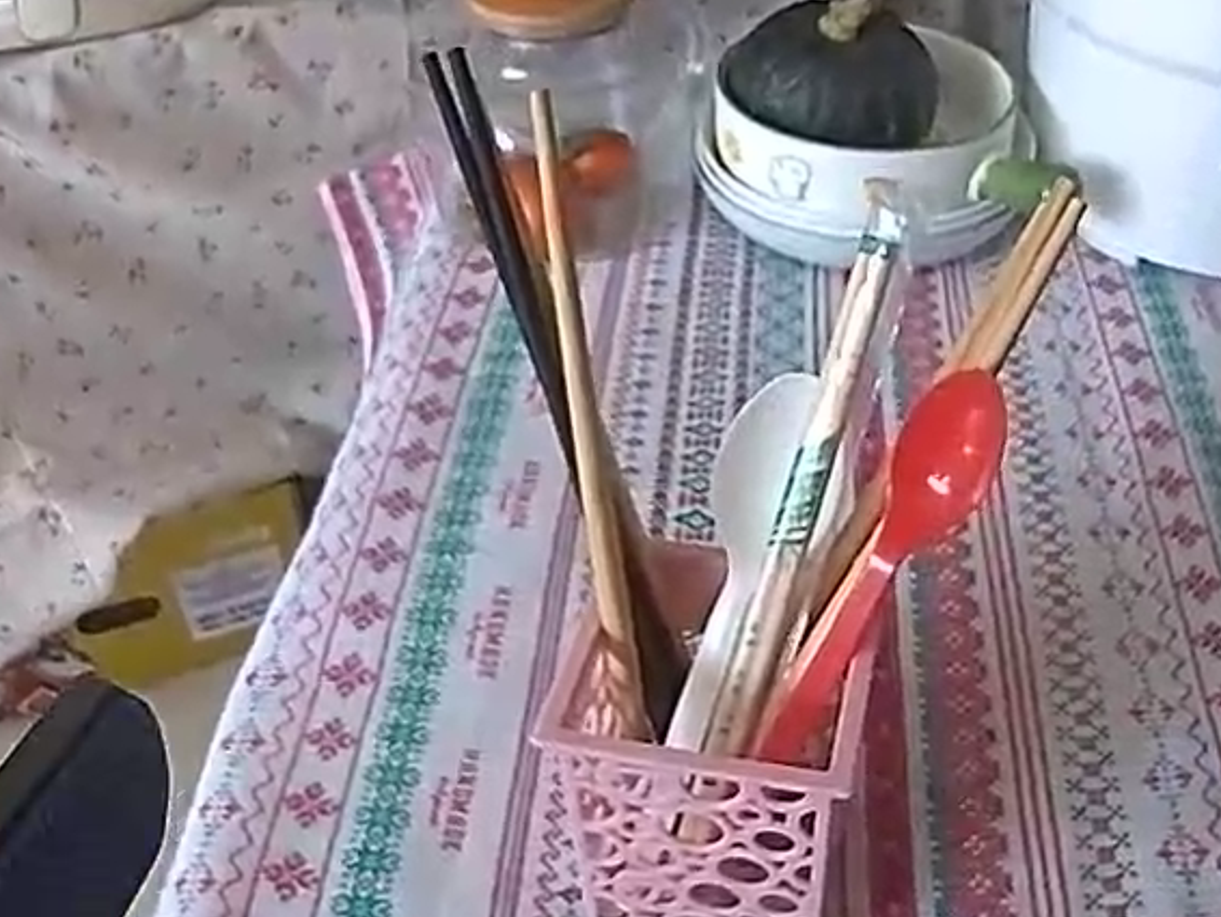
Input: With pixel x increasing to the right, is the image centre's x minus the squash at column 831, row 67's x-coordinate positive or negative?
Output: negative
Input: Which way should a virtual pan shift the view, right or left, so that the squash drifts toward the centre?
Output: right
